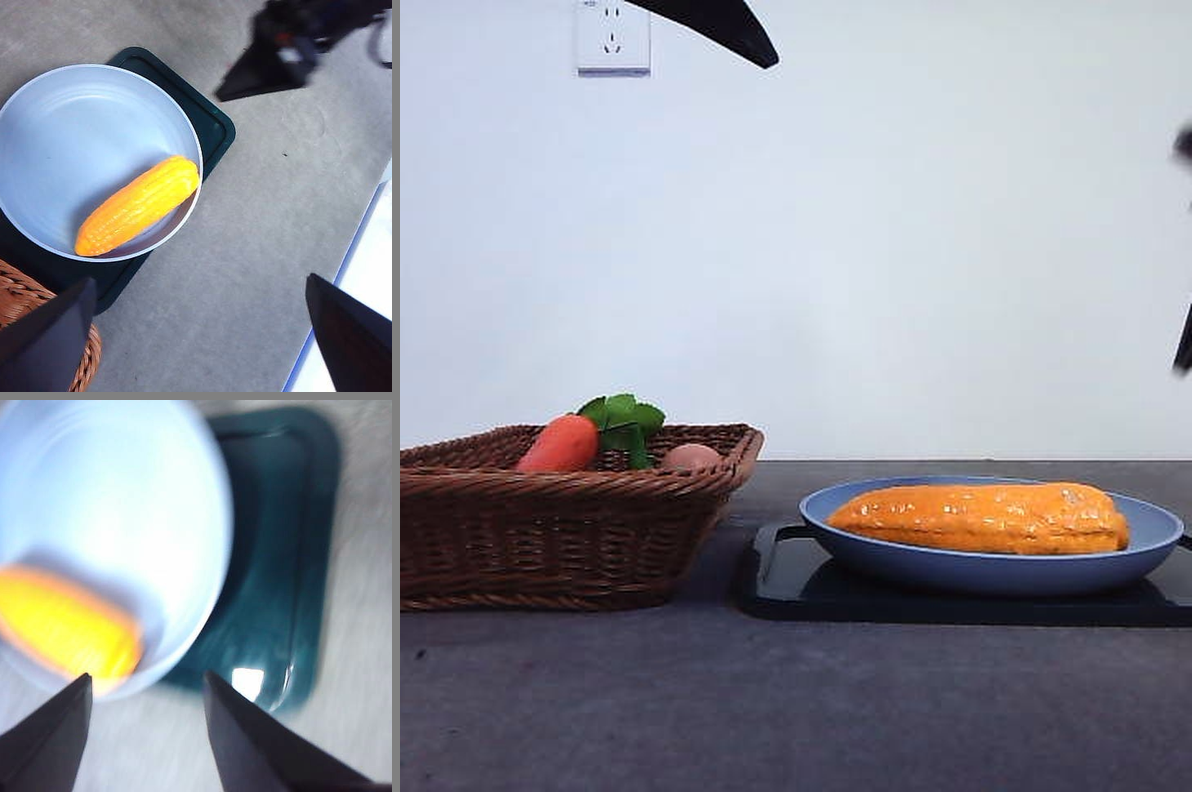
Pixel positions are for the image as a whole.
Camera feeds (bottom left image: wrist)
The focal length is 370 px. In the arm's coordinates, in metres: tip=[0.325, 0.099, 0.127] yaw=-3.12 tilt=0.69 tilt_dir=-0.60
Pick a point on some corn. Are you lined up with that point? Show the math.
Corn: at (59, 624)
Spot straight below the gripper: (244, 651)
Gap right in the image ~ -0.098 m
Gap up in the image ~ 0.012 m
Image right, in the arm's axes = (cos(yaw), sin(yaw)) = (cos(-3.12), sin(-3.12)) = (-1.000, -0.022)
Image up, in the arm's axes = (-sin(yaw), cos(yaw)) = (0.022, -1.000)
Move = gap right * image right + gap up * image up = -0.098 * (-1.000, -0.022) + 0.012 * (0.022, -1.000) = (0.098, -0.010) m
Goal = tip + move = (0.325, 0.099) + (0.098, -0.010) = (0.423, 0.089) m
Length of the move = sqrt(0.098**2 + (-0.010)**2) = 0.099 m
Lined up (within 0.02 m)? 0.099 >= 0.02, so no
